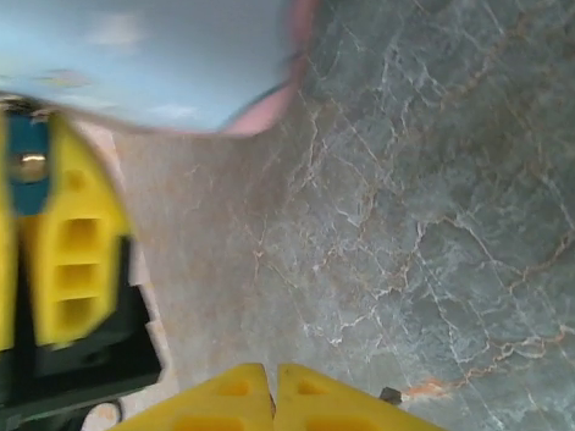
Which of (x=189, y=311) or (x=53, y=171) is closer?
(x=53, y=171)

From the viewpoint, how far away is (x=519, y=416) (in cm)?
11.9

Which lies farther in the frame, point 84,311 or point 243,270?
point 243,270

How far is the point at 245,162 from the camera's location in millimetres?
239

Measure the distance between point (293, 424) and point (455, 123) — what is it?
79 millimetres

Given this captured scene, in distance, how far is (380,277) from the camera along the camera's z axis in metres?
0.158

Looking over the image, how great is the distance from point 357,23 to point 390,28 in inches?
0.57

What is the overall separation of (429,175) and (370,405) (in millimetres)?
70

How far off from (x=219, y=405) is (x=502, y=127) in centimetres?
8.0

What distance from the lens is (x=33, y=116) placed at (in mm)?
117

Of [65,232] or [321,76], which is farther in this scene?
[321,76]

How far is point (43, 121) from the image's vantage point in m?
0.117

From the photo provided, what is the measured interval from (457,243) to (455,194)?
0.013 m

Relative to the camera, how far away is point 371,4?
0.130 meters

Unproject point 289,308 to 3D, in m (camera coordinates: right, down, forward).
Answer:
(0.001, 0.045, 0.234)

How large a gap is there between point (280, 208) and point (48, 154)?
0.113m

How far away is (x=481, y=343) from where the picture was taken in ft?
0.407

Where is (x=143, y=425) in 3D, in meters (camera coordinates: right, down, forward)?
(-0.021, 0.030, 0.069)

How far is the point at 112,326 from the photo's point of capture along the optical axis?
0.147 meters

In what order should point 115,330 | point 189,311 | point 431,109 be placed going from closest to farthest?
1. point 431,109
2. point 115,330
3. point 189,311

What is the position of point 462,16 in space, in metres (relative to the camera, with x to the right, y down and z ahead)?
(0.039, -0.044, 0.105)

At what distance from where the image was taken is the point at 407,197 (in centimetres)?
13.6

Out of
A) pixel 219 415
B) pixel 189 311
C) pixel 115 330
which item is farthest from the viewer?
pixel 189 311
